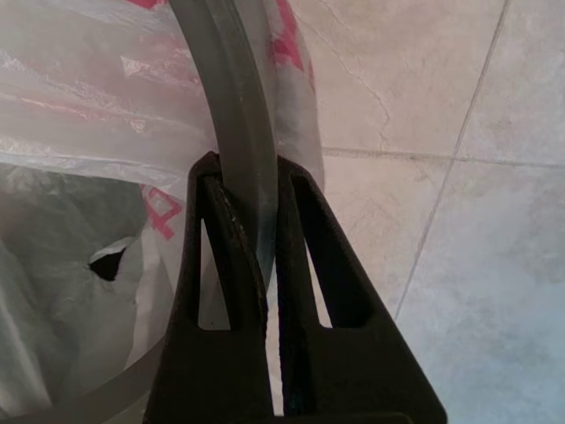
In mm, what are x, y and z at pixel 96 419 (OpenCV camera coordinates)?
(-59, 65, 154)

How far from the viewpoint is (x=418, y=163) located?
0.45 meters

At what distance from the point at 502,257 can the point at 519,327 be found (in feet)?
0.36

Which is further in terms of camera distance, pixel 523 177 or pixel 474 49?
pixel 523 177

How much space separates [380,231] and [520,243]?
0.13 m

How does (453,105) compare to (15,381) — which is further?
(453,105)

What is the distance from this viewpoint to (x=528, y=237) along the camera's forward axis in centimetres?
50.4

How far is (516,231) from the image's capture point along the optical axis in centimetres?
49.8

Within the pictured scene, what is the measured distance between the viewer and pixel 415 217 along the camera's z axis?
48.0 centimetres

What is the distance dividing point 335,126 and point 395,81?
2.25 inches

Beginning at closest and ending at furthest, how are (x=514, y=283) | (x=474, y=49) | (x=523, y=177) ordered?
1. (x=474, y=49)
2. (x=523, y=177)
3. (x=514, y=283)

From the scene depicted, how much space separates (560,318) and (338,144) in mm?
330

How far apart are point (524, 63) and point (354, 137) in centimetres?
13.6

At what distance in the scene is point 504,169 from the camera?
0.46 metres

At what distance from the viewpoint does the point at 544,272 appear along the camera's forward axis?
532mm

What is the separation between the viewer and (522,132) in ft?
1.43

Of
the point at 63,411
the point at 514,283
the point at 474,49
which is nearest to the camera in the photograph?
the point at 63,411

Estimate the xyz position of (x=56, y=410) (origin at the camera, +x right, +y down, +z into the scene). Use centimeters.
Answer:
(-7.8, 6.8, 16.7)

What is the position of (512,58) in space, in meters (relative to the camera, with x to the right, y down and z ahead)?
(0.171, -0.116, 0.399)

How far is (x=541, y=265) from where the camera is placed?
52.6 centimetres

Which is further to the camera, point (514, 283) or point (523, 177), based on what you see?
point (514, 283)

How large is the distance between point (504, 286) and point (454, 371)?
0.13m

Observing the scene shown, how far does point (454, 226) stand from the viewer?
490 millimetres
